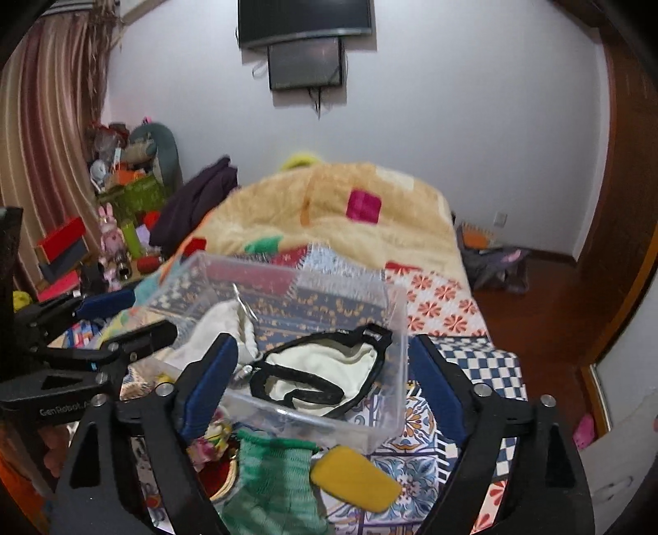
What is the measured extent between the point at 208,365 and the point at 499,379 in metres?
0.30

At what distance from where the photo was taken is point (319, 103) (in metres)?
1.16

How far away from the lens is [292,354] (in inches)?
9.49

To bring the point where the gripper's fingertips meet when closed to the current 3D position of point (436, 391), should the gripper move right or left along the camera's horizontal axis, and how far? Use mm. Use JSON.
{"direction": "right", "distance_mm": 42}

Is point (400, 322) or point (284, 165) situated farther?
point (284, 165)

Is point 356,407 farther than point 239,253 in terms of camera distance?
No

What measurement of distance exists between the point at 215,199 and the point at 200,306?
58.2 cm

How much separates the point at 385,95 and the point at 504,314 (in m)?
1.27

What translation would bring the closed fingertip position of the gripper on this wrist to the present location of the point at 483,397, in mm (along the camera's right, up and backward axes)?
(52, -4, 66)

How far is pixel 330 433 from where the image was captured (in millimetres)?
151

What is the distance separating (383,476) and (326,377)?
0.366 feet

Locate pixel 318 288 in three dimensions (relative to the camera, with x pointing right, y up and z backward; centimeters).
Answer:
(-0.4, -1.7, -28.2)

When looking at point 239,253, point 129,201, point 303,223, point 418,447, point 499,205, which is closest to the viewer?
point 418,447

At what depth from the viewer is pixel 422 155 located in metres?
1.23

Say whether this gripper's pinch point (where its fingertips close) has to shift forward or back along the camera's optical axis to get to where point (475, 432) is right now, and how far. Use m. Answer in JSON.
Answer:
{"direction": "back", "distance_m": 0.078}

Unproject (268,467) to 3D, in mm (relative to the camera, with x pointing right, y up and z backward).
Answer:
(-35, -128, -129)

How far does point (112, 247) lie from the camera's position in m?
0.83

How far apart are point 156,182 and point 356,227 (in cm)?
148.2

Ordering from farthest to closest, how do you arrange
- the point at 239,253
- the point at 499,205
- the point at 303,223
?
the point at 499,205 > the point at 303,223 > the point at 239,253

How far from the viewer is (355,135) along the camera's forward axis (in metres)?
1.24

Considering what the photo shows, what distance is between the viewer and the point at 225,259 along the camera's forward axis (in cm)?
28.8

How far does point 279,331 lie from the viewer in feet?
0.96

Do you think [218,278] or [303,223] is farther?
[303,223]

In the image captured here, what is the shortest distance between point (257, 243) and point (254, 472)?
1.558 ft

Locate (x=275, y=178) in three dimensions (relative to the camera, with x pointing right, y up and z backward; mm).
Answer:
(-136, 280, -712)

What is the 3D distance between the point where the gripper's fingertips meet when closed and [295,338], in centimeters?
16.4

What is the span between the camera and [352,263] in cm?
48.5
